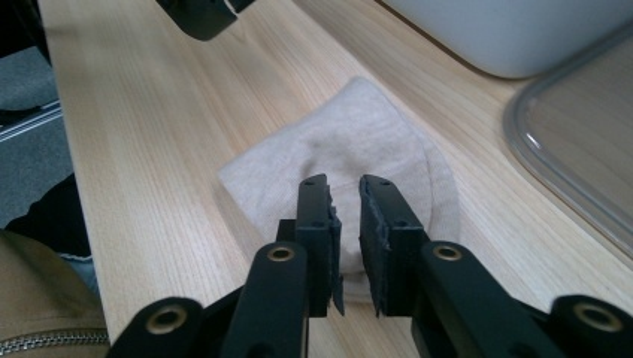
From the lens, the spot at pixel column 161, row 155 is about eighteen centimetres away.
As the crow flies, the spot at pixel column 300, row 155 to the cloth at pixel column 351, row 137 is two centimetres.
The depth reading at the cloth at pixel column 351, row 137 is twelve centimetres.
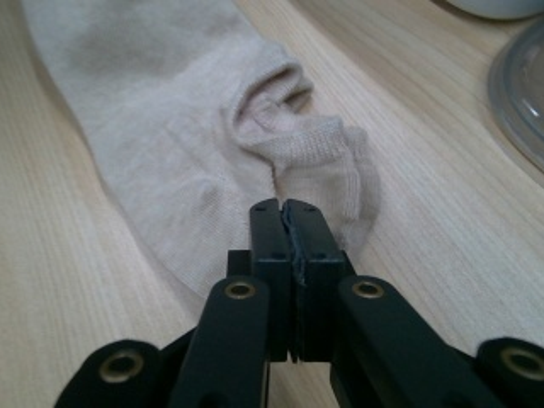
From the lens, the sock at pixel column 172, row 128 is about fourteen centimetres away.
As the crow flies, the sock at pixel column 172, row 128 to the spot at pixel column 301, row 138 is five centimetres.
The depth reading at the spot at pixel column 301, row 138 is twelve centimetres.
